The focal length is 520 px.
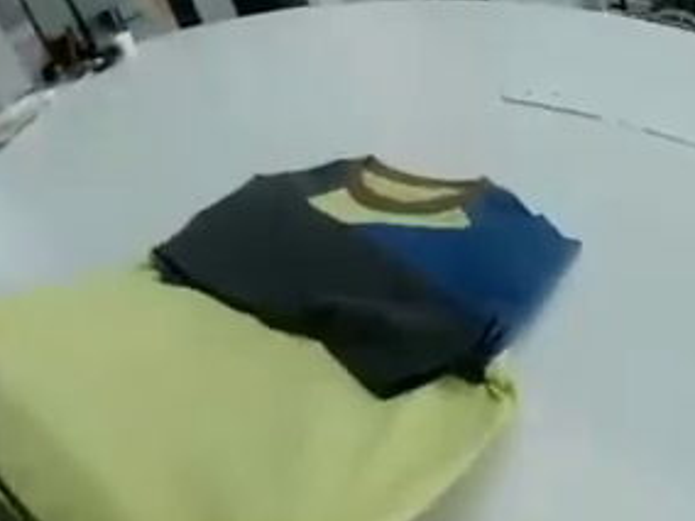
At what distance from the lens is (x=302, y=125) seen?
65.0 centimetres

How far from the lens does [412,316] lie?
0.300 meters

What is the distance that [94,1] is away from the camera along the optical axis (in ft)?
16.086

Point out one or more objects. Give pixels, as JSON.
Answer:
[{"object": "yellow collar band", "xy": [419, 199]}]

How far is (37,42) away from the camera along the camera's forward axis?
501.7 cm

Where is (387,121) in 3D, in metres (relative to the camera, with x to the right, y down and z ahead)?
(0.051, -0.168, 0.608)

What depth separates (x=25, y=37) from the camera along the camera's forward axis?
4.913 meters

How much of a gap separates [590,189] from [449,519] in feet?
1.070

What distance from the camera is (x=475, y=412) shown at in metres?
0.261

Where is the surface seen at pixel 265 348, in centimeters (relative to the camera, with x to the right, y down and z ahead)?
(-4.7, 5.0, 29.1)

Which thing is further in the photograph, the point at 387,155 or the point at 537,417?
the point at 387,155

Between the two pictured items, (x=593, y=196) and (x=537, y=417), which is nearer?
(x=537, y=417)

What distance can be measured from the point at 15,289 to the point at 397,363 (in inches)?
18.74

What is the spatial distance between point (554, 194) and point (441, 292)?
186mm

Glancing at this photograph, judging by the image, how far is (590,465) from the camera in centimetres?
23.6

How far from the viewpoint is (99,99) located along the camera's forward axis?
1173 mm

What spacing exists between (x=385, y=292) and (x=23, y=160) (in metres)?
1.005

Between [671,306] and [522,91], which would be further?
[522,91]
